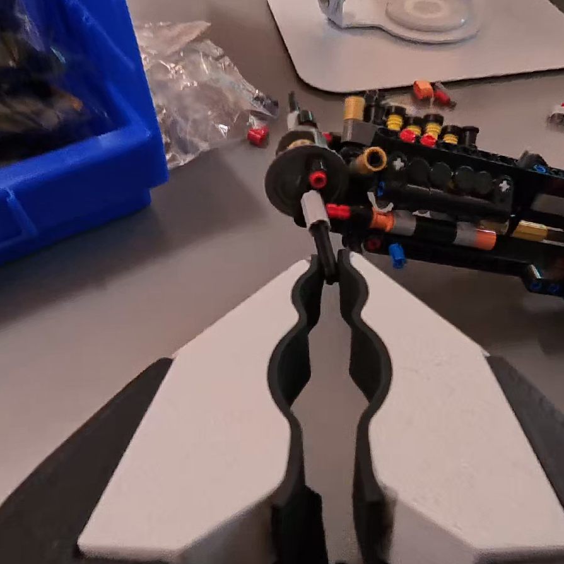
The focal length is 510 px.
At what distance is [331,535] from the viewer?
6.69 inches

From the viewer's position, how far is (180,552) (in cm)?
6.2

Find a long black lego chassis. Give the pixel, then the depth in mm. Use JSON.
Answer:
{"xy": [448, 179], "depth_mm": 169}

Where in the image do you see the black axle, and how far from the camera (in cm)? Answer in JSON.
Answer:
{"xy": [322, 240], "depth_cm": 14.1}

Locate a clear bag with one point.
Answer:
[199, 94]

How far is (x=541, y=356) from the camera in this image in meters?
0.210

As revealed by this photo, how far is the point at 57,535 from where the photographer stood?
6.6cm

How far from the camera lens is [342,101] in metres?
0.337

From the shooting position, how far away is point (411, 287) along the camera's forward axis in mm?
238

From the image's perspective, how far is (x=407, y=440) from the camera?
0.075 metres

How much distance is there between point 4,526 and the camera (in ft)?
0.223

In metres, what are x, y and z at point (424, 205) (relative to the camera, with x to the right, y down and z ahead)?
(0.049, -0.025, 0.169)

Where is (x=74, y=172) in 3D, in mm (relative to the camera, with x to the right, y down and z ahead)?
(-83, -44, 222)
